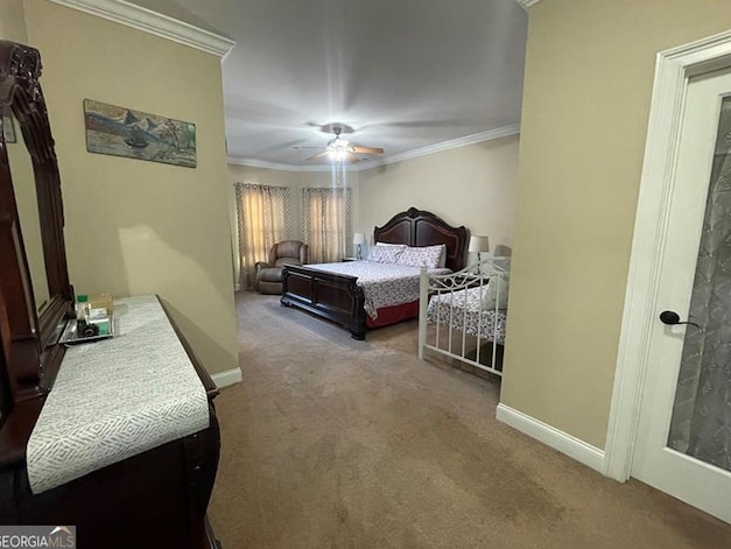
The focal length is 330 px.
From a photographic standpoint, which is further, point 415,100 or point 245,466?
point 415,100

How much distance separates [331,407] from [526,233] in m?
1.77

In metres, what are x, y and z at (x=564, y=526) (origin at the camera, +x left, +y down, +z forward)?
(-0.89, 1.12, 1.49)

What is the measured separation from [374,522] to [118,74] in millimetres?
2849

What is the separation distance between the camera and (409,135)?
15.5 feet

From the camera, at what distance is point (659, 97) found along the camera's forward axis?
1473 millimetres

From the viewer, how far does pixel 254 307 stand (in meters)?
5.26

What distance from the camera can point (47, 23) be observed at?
181 centimetres

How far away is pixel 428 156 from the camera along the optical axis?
5.49 metres

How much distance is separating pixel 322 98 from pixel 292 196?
3.91 m

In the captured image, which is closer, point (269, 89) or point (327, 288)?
point (269, 89)

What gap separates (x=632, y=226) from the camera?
1601 millimetres

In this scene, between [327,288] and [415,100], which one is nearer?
[415,100]

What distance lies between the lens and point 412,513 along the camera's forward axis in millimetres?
1553

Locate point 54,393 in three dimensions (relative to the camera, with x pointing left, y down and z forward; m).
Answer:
(0.79, 0.30, 0.85)

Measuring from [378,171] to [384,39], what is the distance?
4175 mm

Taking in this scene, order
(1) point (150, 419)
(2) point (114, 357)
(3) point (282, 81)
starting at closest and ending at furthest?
(1) point (150, 419) < (2) point (114, 357) < (3) point (282, 81)

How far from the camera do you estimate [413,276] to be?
4364mm

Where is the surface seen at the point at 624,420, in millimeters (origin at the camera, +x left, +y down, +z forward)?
(-1319, 743, 1707)

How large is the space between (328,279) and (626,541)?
3403 mm

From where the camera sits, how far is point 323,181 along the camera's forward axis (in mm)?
7155

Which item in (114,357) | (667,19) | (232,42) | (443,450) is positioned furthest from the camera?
(232,42)

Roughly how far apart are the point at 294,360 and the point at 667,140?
3.03 m
